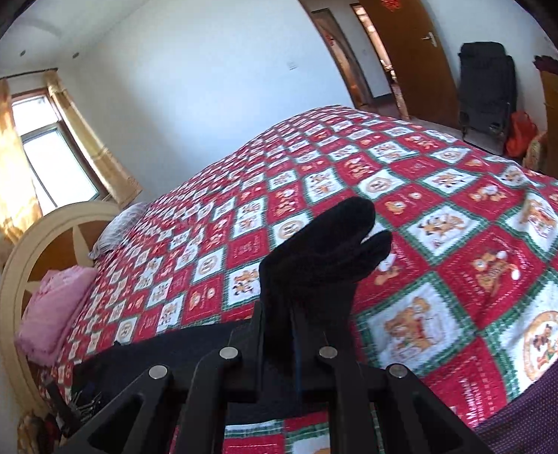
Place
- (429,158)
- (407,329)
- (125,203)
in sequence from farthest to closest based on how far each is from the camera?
(125,203), (429,158), (407,329)

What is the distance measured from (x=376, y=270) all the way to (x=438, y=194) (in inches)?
6.56

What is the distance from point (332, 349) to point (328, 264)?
0.057m

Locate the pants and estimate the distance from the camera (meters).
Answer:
(324, 247), 0.131 meters

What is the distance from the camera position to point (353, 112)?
941 millimetres

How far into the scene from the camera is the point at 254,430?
17.0 centimetres

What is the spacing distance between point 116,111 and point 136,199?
3.672 ft

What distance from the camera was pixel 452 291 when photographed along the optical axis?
0.513 ft

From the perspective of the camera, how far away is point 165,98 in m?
1.953

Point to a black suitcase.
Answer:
[488,87]

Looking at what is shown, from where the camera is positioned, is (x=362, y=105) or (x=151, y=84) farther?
(x=362, y=105)

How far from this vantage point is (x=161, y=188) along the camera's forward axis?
2.465 metres

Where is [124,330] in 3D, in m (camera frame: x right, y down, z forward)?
(-0.377, 0.242, 0.425)

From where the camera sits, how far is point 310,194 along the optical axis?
0.518 metres

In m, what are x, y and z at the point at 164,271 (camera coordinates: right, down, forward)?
(-0.322, 0.120, 0.582)

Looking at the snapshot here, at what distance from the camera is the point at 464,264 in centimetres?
16.7

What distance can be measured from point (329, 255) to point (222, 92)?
2.447 metres

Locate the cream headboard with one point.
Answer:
[27, 259]

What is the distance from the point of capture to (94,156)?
5.040ft

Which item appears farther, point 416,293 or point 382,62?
point 382,62
